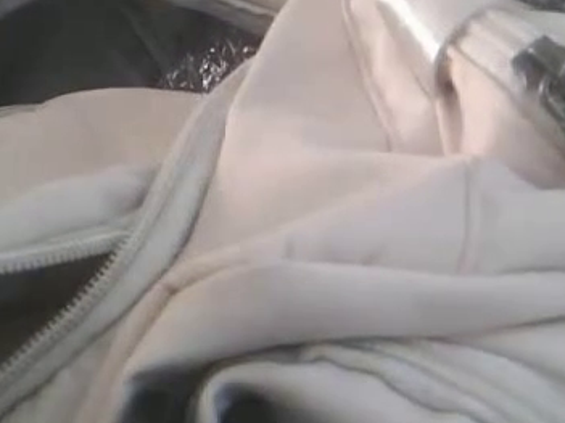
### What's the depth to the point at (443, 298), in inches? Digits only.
4.7

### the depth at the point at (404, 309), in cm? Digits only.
11.8

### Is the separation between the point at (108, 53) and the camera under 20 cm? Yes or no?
no

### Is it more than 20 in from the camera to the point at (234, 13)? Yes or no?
no

